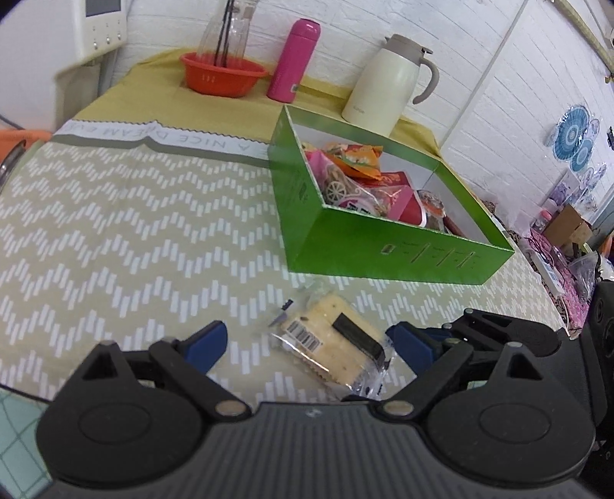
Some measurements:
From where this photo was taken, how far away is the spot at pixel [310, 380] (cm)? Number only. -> 17.5
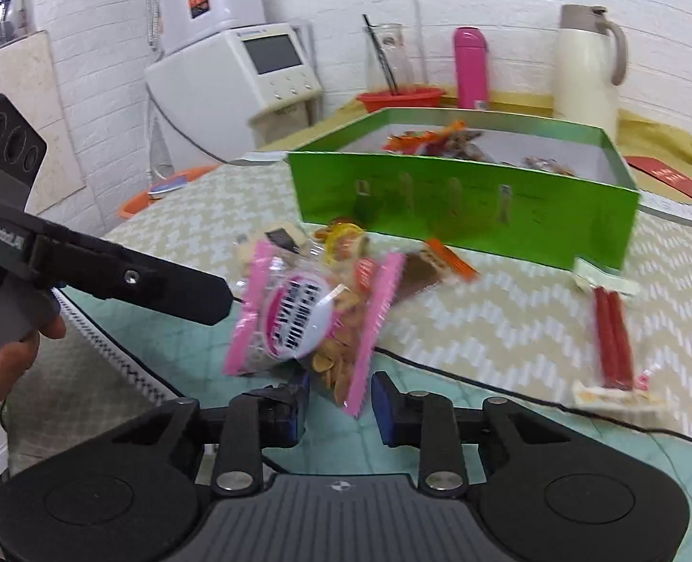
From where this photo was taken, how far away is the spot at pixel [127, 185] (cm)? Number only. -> 94.7
